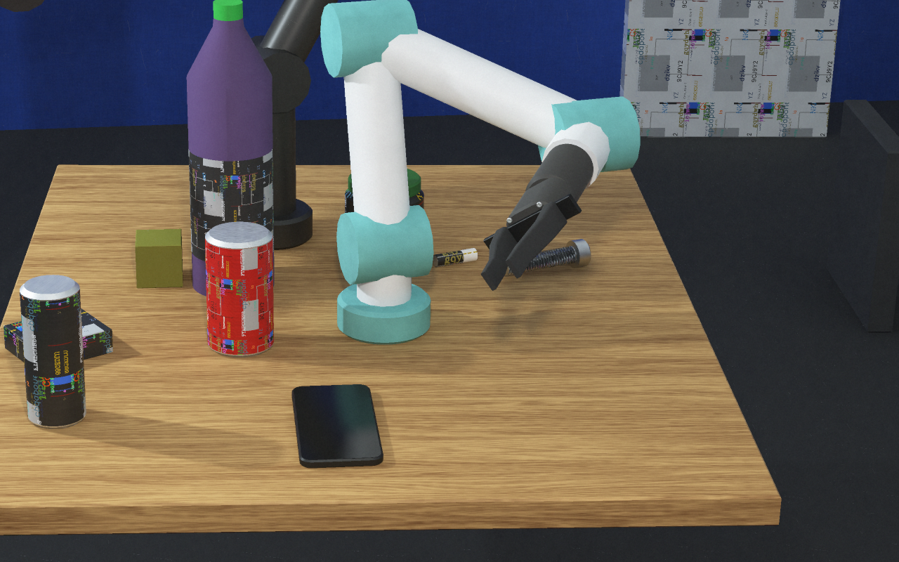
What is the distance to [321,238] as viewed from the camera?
88.63 inches

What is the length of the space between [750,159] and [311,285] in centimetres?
258.9

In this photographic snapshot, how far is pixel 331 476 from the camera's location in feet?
5.652

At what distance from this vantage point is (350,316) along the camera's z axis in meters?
1.982

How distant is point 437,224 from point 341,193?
0.153 meters

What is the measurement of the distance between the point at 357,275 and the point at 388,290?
4.2cm

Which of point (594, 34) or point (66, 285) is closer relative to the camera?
point (66, 285)

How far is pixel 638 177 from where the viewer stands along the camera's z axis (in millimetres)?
4416

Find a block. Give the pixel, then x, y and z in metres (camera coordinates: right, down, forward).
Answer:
[159, 258], at (-0.309, -0.024, 2.092)

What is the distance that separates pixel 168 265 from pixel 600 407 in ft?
1.702

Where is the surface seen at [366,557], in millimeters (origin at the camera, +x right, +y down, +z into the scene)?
(-121, 401, 2853)

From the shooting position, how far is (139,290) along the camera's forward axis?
2098 millimetres

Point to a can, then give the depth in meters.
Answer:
(239, 289), 1.914 meters

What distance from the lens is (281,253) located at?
7.238 feet

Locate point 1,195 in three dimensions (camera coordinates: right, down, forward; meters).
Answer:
(-0.961, -0.183, 4.210)

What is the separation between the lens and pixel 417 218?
1972 millimetres

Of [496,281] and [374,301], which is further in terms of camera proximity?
[374,301]

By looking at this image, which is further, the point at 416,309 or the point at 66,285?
the point at 416,309

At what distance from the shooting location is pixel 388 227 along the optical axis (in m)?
1.957
